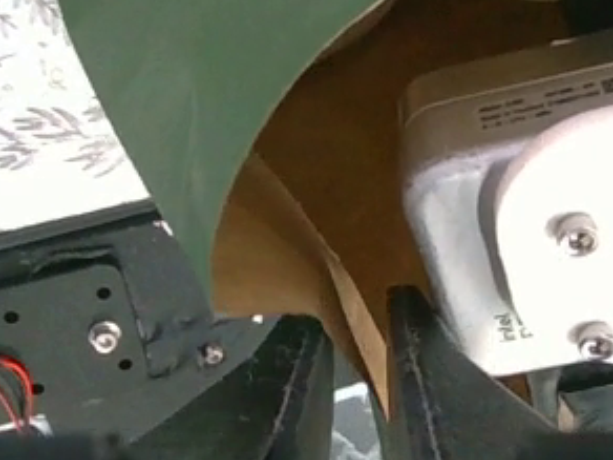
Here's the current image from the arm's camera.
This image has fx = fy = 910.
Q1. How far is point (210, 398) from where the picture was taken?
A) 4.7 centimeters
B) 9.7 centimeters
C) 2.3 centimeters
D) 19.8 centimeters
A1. B)

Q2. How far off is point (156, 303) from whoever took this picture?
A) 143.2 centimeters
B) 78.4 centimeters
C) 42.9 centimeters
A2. C)

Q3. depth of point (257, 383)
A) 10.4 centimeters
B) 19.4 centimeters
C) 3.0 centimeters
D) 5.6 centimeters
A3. A)

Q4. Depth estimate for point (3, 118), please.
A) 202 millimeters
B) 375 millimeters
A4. B)

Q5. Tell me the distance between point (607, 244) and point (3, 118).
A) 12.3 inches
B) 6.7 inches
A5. A)

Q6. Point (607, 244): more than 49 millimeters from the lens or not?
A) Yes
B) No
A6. A)

